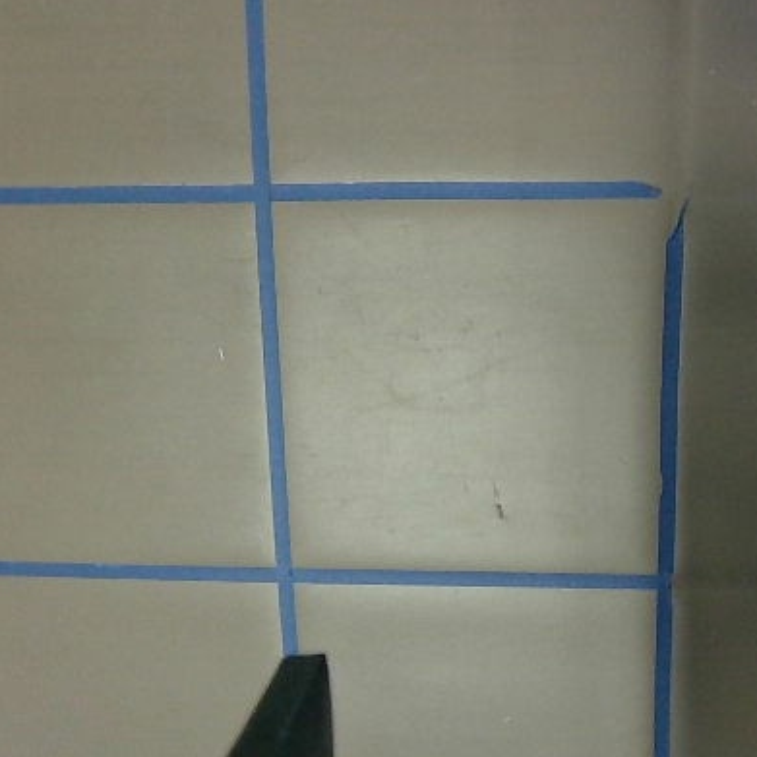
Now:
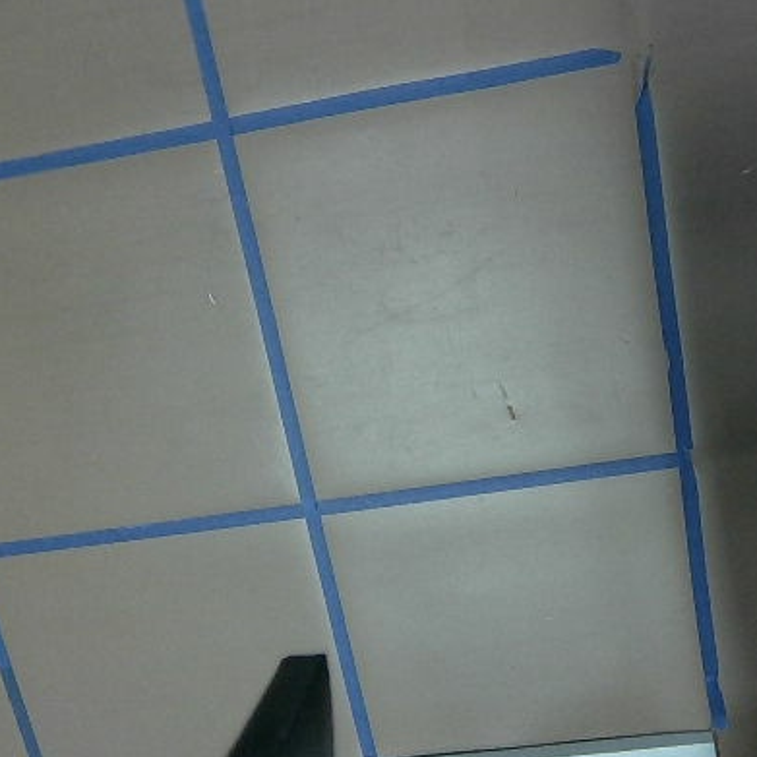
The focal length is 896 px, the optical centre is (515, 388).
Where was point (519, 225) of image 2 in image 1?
[537, 333]
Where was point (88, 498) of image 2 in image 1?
[62, 529]
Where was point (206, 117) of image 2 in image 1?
[248, 179]
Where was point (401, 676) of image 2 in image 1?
[347, 755]
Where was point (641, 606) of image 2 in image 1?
[598, 722]
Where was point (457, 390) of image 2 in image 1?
[450, 481]
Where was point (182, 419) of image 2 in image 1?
[172, 466]
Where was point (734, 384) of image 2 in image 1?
[723, 519]
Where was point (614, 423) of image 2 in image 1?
[600, 538]
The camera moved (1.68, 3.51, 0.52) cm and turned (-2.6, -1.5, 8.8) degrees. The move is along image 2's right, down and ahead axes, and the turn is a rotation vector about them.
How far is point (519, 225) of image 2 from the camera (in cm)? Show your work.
Match in image 1: (537, 333)
Lens distortion: small
With the camera's turn undone = (537, 333) rotated by (2.6, 1.5, -8.8) degrees = (549, 288)
Shift in y = 288 - 225 = 63 px
Pixels from centre = 288 - 388 = -100 px
Depth = (focal length · move down - pixels from centre · move ahead) / shift = (896 · 3.51 - (-100) · 0.52) / 63 = (3144.96 - (-52)) / 63 = 3196.96 / 63 = 50.7 cm
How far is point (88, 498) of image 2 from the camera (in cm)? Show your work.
Match in image 1: (62, 529)
Lens distortion: small
With the camera's turn undone = (62, 529) rotated by (2.6, 1.5, -8.8) degrees = (117, 551)
Shift in y = 551 - 498 = 53 px
Pixels from centre = 551 - 388 = 163 px
Depth = (focal length · move down - pixels from centre · move ahead) / shift = (896 · 3.51 - 163 · 0.52) / 53 = (3144.96 - 84.76) / 53 = 3060.2 / 53 = 57.7 cm
